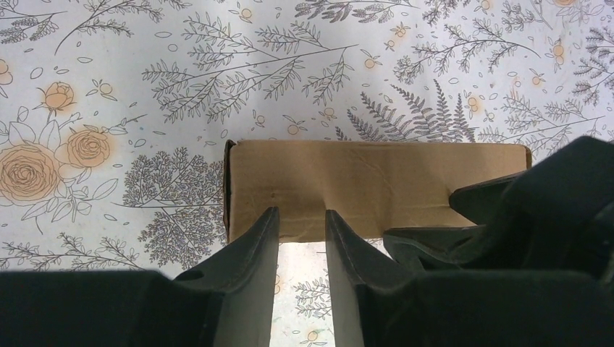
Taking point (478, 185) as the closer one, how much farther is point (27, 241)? 2.0 inches
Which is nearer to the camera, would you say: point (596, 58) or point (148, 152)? Point (148, 152)
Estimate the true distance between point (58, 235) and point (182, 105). 4.9 inches
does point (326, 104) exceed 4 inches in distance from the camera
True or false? True
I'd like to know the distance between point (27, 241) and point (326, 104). 9.2 inches
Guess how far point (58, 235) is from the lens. 8.4 inches
